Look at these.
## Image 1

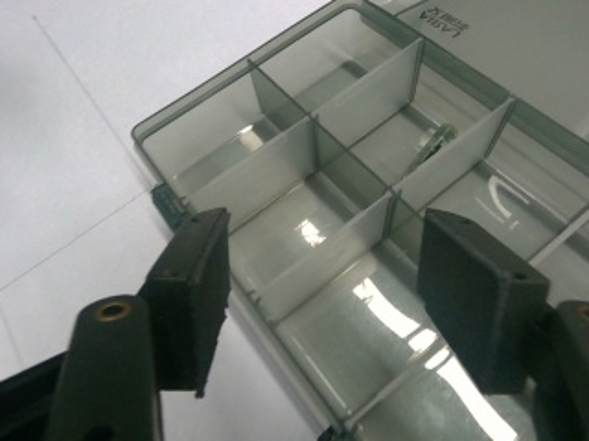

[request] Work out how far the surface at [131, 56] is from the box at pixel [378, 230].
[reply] 202 mm
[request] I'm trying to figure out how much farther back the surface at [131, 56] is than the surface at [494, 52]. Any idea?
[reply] 38 mm
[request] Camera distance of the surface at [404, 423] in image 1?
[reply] 148 mm
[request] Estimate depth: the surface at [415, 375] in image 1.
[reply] 154 mm
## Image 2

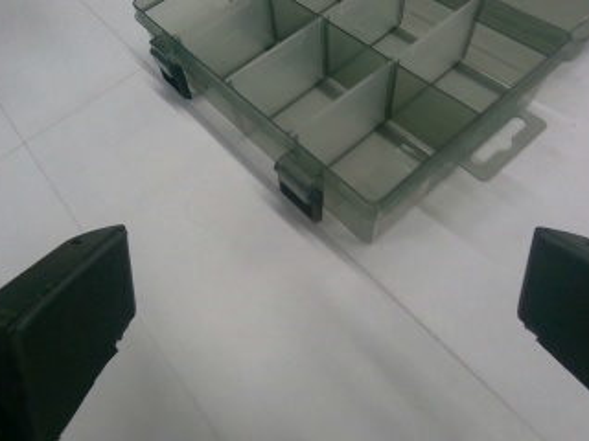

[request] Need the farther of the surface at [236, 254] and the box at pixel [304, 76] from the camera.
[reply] The box at pixel [304, 76]
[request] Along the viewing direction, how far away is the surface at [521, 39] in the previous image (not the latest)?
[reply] 222 mm
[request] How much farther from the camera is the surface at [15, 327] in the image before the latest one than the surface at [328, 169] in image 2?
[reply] 26 mm
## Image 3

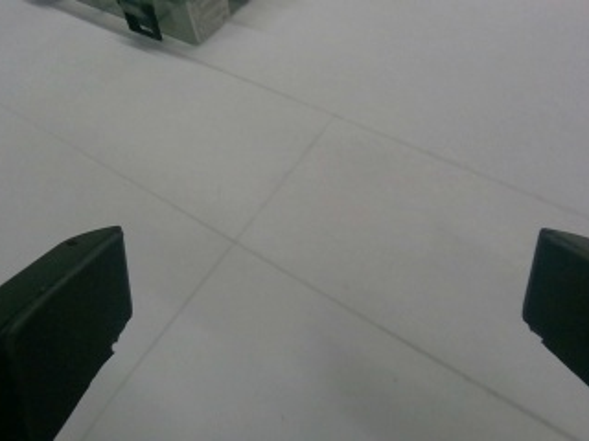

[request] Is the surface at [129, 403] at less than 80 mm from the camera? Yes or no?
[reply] No
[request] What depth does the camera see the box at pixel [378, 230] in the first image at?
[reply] 165 mm
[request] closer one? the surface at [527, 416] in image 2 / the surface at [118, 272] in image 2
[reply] The surface at [118, 272] in image 2
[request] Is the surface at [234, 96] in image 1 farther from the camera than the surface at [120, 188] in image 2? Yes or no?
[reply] No
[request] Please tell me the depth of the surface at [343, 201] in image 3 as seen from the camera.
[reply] 198 mm
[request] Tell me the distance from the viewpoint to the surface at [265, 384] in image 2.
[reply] 166 mm
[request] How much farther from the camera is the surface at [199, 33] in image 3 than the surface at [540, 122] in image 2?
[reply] 88 mm
